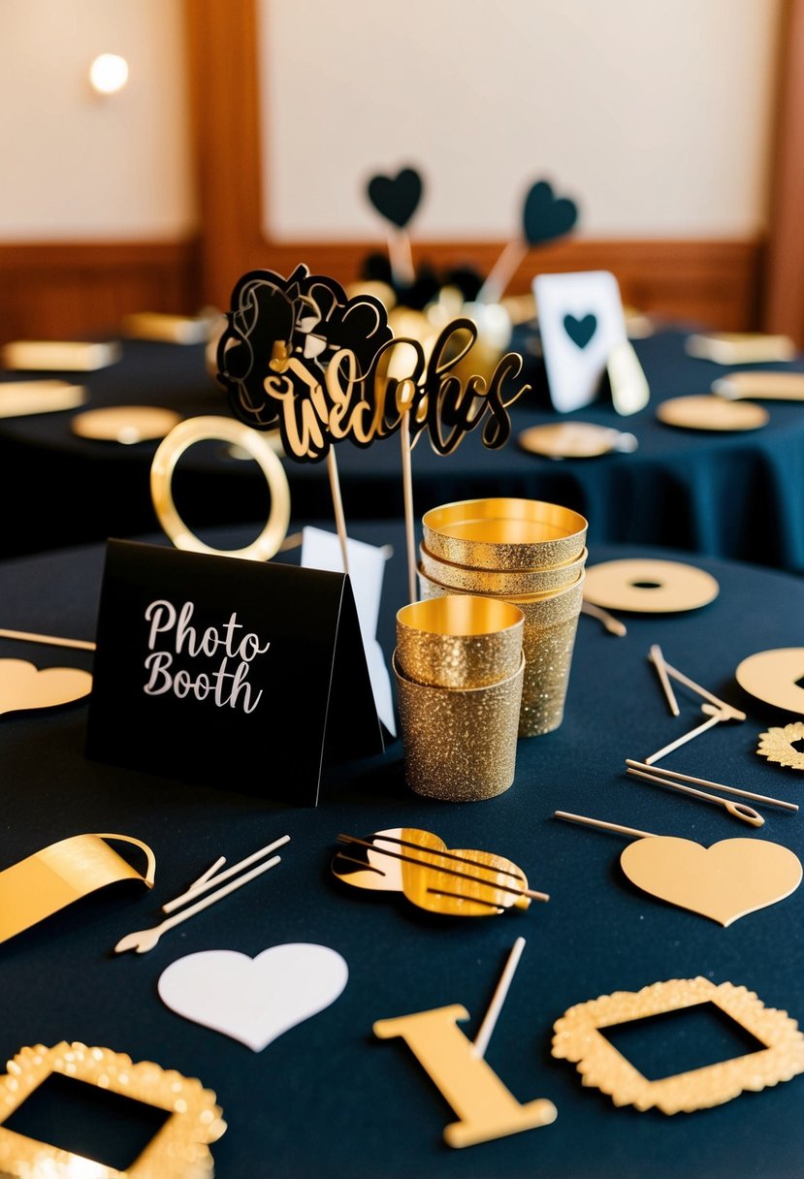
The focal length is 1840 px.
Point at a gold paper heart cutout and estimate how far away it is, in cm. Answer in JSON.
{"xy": [712, 875], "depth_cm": 108.2}
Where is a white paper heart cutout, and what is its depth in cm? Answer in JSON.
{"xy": [255, 989], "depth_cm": 98.9}
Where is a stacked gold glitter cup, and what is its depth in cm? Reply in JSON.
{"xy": [518, 578], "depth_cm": 119.9}
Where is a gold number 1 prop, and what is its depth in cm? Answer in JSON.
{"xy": [464, 1076], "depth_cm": 92.4}
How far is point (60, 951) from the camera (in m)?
1.025
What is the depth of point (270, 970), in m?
1.002
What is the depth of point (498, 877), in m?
1.069
